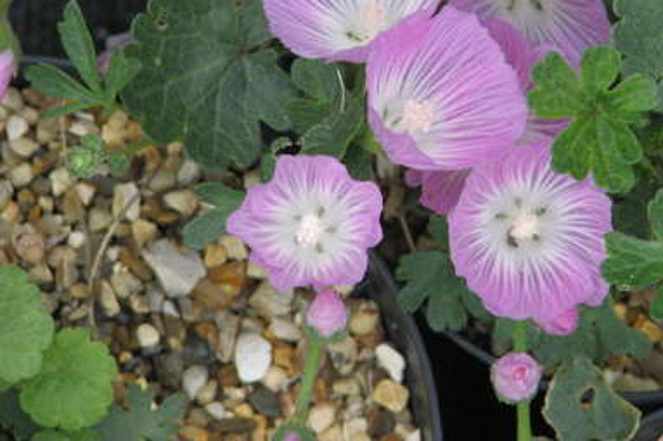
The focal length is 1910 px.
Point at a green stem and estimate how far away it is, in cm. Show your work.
Pixel: (308, 377)
Opposite edges: (298, 424), (317, 334)
Size in the image = √((317 - 298)² + (424 - 334)²) = 92 px
Physical size ≈ 2.3 cm
Distance = focal length × physical size / size in the image = 1910 × 2.3 / 92 = 47.8 cm
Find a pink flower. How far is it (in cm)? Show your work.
Pixel: (530, 237)
Opposite edges: (497, 154), (565, 327)
Size in the image = √((565 - 497)² + (327 - 154)²) = 186 px
Physical size ≈ 4.5 cm
Distance = focal length × physical size / size in the image = 1910 × 4.5 / 186 = 46.2 cm
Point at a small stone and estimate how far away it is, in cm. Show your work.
Pixel: (173, 267)
Opposite edges: (149, 246), (194, 284)
Size in the image = √((194 - 149)² + (284 - 246)²) = 59 px
Physical size ≈ 1.7 cm
Distance = focal length × physical size / size in the image = 1910 × 1.7 / 59 = 55.0 cm
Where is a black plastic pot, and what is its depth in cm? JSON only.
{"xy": [634, 396], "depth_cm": 55.9}
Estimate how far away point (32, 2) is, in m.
0.638
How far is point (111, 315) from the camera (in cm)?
54.6
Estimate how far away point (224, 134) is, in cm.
50.9
